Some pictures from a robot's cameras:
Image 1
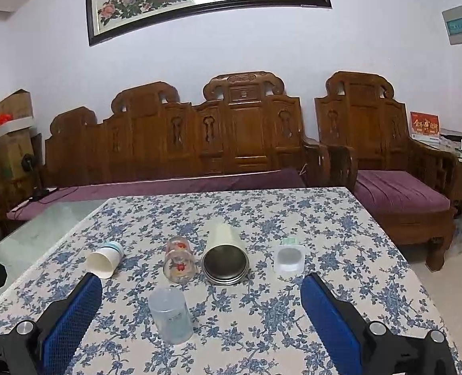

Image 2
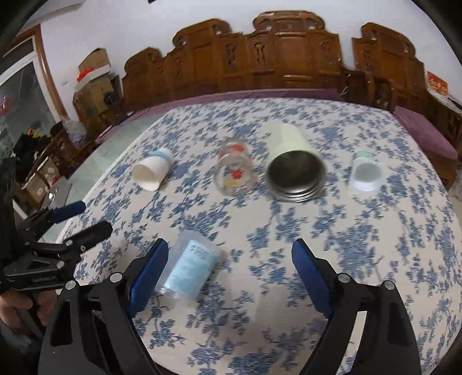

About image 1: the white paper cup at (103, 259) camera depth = 18.8 inches
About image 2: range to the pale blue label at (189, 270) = 6.7 inches
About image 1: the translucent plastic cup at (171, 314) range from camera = 11.9 inches
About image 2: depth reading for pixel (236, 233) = 9.9 inches
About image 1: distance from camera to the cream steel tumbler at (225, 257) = 18.6 inches
